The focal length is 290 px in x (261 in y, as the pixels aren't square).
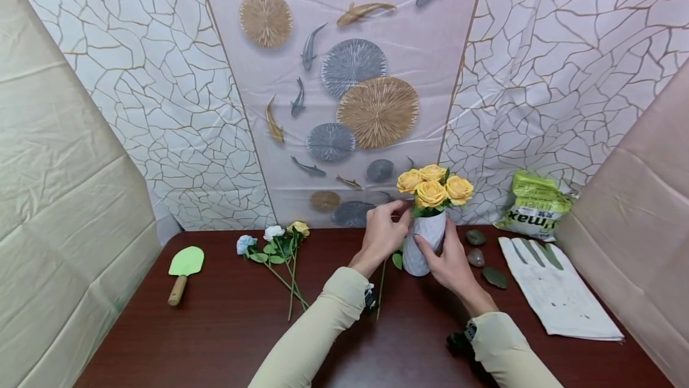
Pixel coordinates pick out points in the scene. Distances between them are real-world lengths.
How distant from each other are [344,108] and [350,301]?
0.365m

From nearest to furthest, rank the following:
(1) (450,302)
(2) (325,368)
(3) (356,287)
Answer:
(3) (356,287) < (2) (325,368) < (1) (450,302)

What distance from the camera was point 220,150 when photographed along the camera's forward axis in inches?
24.43

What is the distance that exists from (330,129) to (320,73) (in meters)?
0.116

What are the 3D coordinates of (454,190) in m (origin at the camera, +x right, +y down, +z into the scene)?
(0.188, -0.007, 0.513)

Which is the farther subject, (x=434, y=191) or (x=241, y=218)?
(x=241, y=218)

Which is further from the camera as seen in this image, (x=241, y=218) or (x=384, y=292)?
(x=241, y=218)

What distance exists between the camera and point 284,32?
0.443 m

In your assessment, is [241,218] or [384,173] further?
[241,218]

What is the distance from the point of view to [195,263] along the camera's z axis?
0.696 m

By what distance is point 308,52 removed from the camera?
1.527ft

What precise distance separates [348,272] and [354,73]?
1.186ft

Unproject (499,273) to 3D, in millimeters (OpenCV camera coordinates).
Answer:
(342, 196, 668)

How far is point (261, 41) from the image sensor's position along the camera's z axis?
0.454 m

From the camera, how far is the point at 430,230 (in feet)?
1.882

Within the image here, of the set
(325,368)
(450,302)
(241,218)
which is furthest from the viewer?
(241,218)

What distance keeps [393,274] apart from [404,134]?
341 mm

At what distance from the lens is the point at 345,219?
780 mm

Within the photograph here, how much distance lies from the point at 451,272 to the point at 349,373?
0.873ft

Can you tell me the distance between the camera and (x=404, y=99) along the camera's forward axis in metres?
0.526

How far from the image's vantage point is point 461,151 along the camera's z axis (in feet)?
2.066

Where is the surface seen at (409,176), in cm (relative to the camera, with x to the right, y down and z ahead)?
(11.9, -3.6, 54.1)

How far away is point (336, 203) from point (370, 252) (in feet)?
0.858
